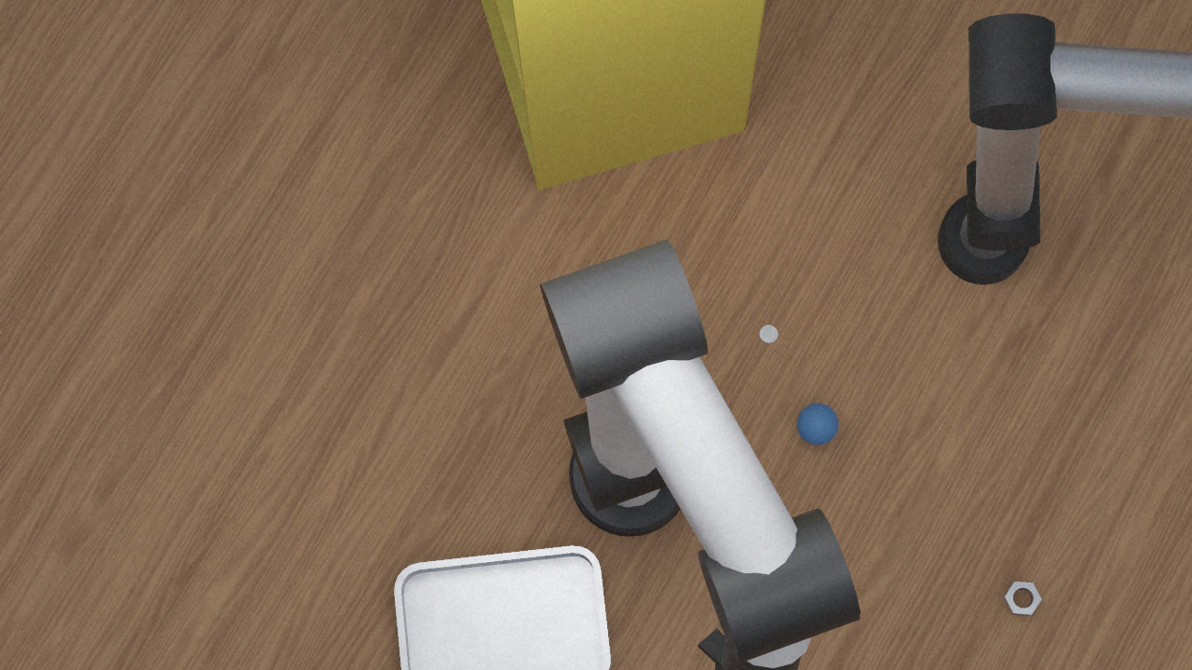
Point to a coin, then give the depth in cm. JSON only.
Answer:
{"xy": [768, 333], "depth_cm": 246.9}

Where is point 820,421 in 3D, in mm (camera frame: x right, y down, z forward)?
(227, 87, 2406)

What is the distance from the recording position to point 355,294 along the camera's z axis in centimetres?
248.6

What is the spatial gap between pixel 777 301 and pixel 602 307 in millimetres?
747

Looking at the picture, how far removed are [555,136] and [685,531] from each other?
425 mm

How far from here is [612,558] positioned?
7.944 ft

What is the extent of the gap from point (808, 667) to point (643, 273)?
0.76 metres

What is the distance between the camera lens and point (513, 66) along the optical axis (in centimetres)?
253.1

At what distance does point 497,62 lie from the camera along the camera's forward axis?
8.333 ft

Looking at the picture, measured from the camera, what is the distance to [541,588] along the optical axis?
241.3cm

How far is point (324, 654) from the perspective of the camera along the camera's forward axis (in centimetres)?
240.4

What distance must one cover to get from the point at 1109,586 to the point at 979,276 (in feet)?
1.12

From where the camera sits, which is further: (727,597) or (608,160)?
(608,160)

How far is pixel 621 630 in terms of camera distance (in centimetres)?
240.5

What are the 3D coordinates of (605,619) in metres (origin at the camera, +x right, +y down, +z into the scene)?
(0.010, 0.284, 2.378)

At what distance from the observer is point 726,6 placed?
2.13 m

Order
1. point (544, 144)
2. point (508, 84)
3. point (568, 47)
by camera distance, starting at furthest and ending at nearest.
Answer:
1. point (508, 84)
2. point (544, 144)
3. point (568, 47)

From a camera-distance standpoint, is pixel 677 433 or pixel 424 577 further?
pixel 424 577
